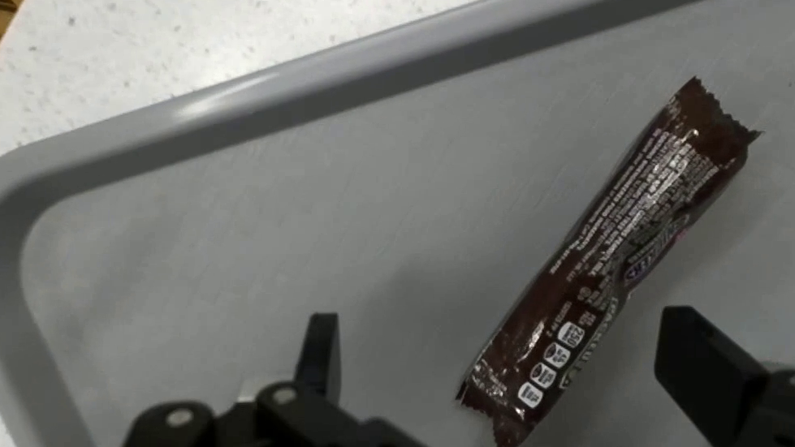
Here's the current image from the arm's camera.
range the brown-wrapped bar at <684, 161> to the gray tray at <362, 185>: 107 mm
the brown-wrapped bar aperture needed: 28 mm
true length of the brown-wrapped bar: 130 mm
